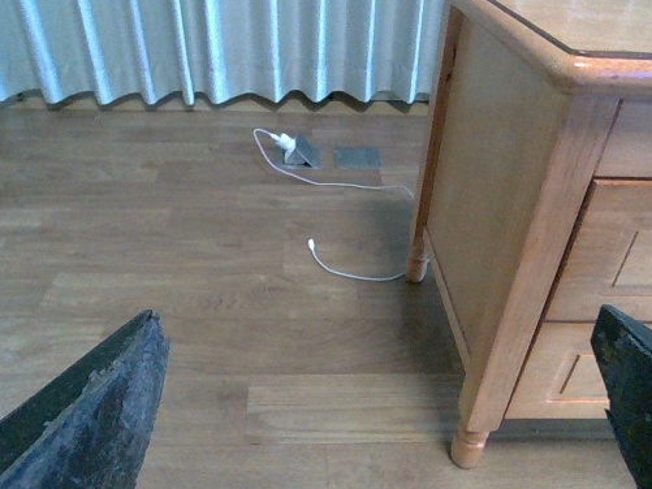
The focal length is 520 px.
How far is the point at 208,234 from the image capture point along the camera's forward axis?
1.09 m

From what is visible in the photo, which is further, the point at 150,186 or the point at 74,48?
the point at 74,48

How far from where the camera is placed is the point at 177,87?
162.9cm

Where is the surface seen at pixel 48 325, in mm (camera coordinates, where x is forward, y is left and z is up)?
(857, 460, -135)

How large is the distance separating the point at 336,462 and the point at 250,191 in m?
0.72

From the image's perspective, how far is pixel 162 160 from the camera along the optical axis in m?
1.36

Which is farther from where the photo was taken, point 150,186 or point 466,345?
point 150,186

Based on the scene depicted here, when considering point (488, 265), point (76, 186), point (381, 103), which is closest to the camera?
point (488, 265)

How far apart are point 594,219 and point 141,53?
4.736 ft

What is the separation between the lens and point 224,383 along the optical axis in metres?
0.78

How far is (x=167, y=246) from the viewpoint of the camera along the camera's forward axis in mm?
1047

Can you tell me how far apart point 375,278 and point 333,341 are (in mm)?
180

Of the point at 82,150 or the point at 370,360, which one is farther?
the point at 82,150

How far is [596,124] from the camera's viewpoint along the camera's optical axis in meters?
0.37

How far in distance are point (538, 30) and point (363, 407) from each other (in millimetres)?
541

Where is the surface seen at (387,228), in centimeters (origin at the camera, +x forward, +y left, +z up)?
(113.0, -13.3, 3.6)

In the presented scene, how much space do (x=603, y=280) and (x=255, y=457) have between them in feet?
1.53

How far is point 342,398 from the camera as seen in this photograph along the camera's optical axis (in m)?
0.76

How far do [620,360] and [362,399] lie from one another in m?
0.69

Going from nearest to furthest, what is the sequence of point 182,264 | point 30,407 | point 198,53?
point 30,407, point 182,264, point 198,53

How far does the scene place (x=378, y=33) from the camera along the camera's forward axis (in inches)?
63.23

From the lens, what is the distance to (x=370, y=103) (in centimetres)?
176.7

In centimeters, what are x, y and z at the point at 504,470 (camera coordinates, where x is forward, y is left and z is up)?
(66.8, -22.7, -28.8)
